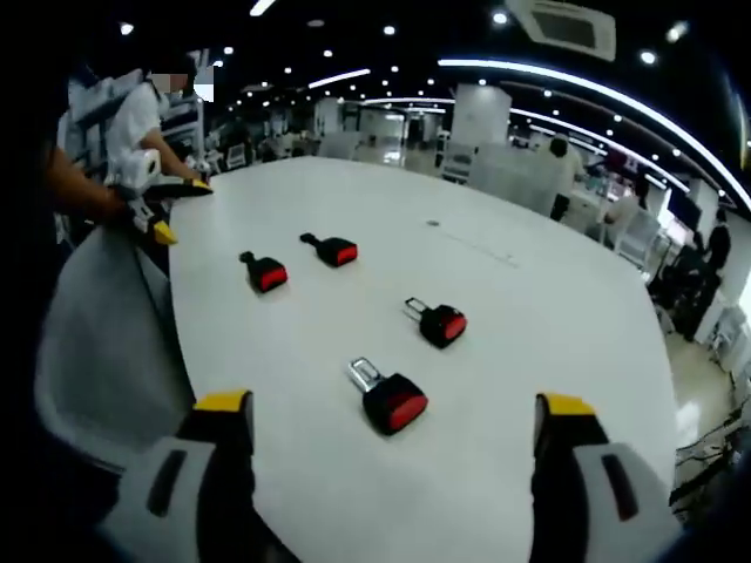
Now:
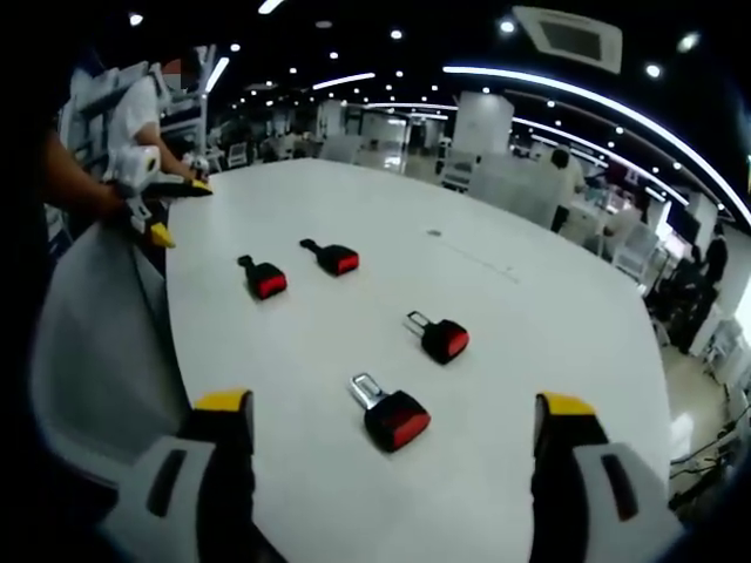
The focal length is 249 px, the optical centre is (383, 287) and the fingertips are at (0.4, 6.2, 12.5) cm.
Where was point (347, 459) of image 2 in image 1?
[346, 443]
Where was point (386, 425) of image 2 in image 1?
[384, 408]
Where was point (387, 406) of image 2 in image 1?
[385, 389]
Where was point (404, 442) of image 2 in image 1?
[402, 425]
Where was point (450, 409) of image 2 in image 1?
[448, 392]
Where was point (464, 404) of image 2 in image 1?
[462, 386]
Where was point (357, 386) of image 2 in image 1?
[355, 370]
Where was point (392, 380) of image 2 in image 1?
[389, 363]
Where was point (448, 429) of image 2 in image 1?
[447, 411]
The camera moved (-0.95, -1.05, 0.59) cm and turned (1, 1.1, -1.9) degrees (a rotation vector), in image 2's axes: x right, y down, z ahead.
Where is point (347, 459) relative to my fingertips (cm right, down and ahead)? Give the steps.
Match in image 1: (346, 443)
Lens distortion: significant, but it mostly cancels in the depth
With the camera's turn undone = (346, 443) rotated by (-1, -1.1, 1.9) degrees = (335, 448)
Shift in x = 335 - 347 = -12 px
Pixels from centre = 335 - 383 = -48 px
Depth = (focal length * move right - pixels from centre * move ahead) / shift = (249 * (-0.95) - (-48) * 0.59) / (-12) = (-236.55 - (-28.32)) / (-12) = -208.23 / (-12) = 17.4 cm
Right of the camera ≈ -3.0 cm
Down from the camera ≈ 14.7 cm
Offset = (right, down, depth) - fingertips = (-3.0, 14.7, 17.4) - (0.4, 6.2, 12.5) = (-3.4, 8.5, 4.9) cm
Between the fingers? no
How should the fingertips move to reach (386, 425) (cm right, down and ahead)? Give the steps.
Match in image 1: (384, 408)
Lens distortion: too large to triangulate
Depth by eye ≈ 18.6 cm
Right of the camera ≈ 0.3 cm
Down from the camera ≈ 11.6 cm
Offset = (right, down, depth) - fingertips = (0.3, 11.6, 18.6) - (0.4, 6.2, 12.5) = (-0.1, 5.4, 6.1) cm
Between the fingers? no
